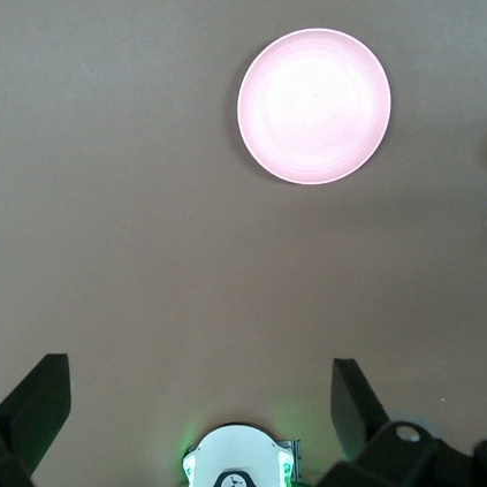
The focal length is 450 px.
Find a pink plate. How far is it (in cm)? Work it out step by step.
Pixel: (313, 96)
Edges: (313, 29), (313, 183)
Span in the image = 183 - 29 = 154 px
Actual span ≈ 19.9 cm
Depth = focal length × actual span / span in the image = 450 × 19.9 / 154 = 58.1 cm
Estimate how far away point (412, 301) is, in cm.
68.1
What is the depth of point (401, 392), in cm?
72.6
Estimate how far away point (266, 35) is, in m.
0.58
